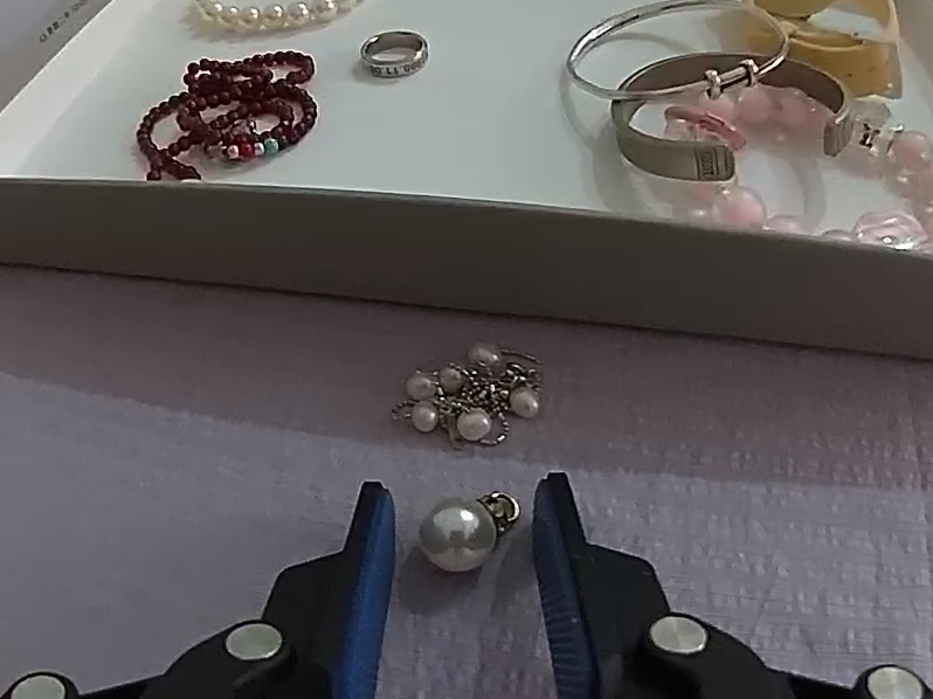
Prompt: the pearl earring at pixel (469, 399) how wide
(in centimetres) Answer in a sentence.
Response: The span of the pearl earring at pixel (469, 399) from edge to edge is 1.8 centimetres.

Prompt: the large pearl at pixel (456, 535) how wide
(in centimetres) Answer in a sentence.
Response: The span of the large pearl at pixel (456, 535) from edge to edge is 1.3 centimetres.

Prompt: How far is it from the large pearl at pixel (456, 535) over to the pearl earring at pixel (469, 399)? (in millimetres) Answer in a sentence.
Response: The pearl earring at pixel (469, 399) lies at a distance from the large pearl at pixel (456, 535) of about 32 millimetres.

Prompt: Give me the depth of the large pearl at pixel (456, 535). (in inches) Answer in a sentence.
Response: The z-distance from the camera to the large pearl at pixel (456, 535) is 4.7 inches.

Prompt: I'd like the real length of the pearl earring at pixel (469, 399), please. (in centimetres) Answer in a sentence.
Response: The estimated length of the pearl earring at pixel (469, 399) is 2.8 centimetres.

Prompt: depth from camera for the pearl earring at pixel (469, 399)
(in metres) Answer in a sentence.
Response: The distance between the lens and the pearl earring at pixel (469, 399) is 0.143 metres.

